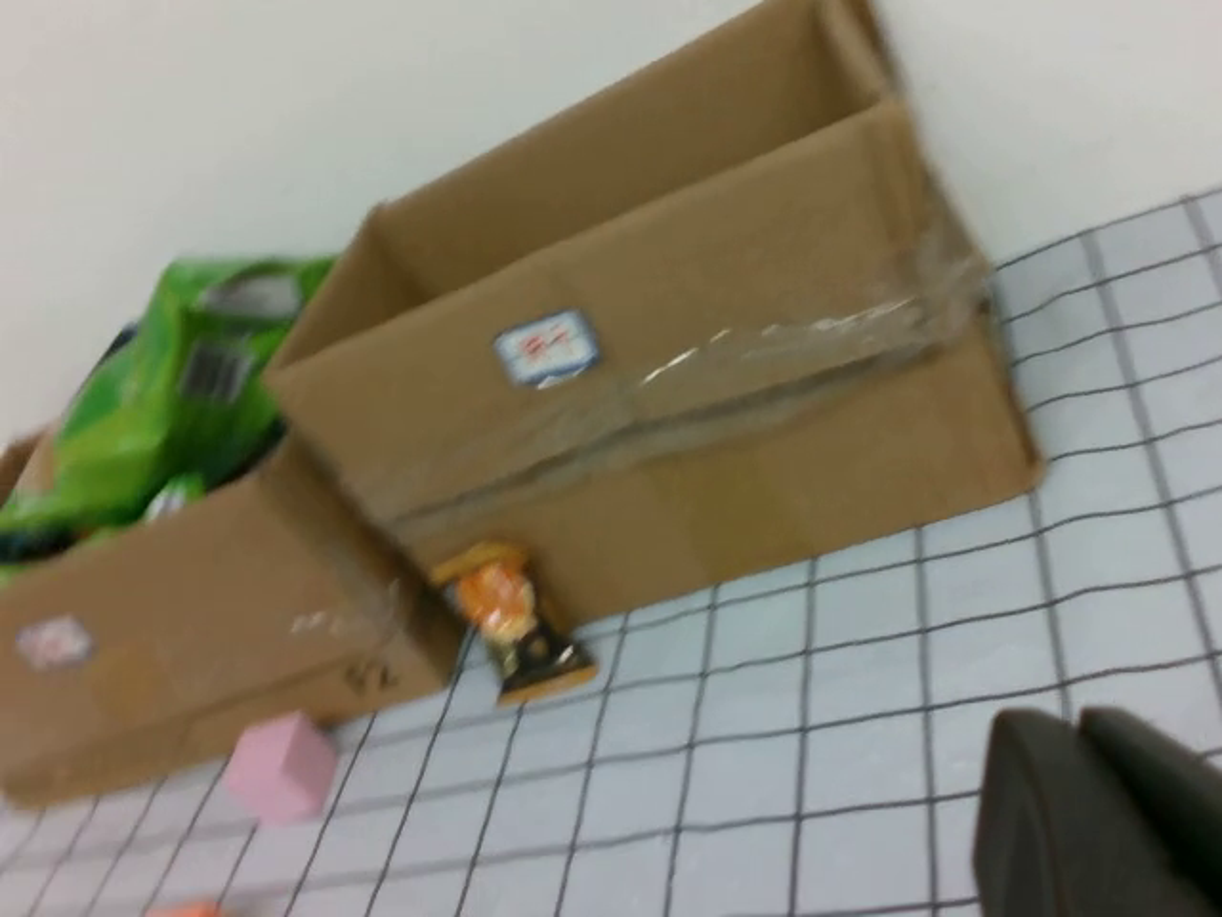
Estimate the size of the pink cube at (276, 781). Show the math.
Actual size ≈ 5.1 cm
Opposite edges: (261, 818), (304, 716)
Apparent size = √((304 - 261)² + (818 - 716)²) = 111 px
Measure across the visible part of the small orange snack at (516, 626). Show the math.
Actual size ≈ 7.7 cm
Opposite edges: (472, 547), (552, 692)
Apparent size = √((552 - 472)² + (692 - 547)²) = 166 px
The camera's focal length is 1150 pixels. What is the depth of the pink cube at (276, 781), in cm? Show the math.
Distance from the camera = focal length · actual size / apparent size = 1150 · 5.1 / 111 = 52.8 cm
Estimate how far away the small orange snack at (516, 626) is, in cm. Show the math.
Distance from the camera = focal length · actual size / apparent size = 1150 · 7.7 / 166 = 53.3 cm
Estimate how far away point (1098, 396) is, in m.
0.518
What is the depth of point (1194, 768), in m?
0.100
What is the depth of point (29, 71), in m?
0.635
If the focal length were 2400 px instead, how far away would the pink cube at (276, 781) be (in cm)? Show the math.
Distance from the camera = focal length · actual size / apparent size = 2400 · 5.1 / 111 = 110.3 cm
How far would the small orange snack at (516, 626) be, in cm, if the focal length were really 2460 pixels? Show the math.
Distance from the camera = focal length · actual size / apparent size = 2460 · 7.7 / 166 = 114.1 cm
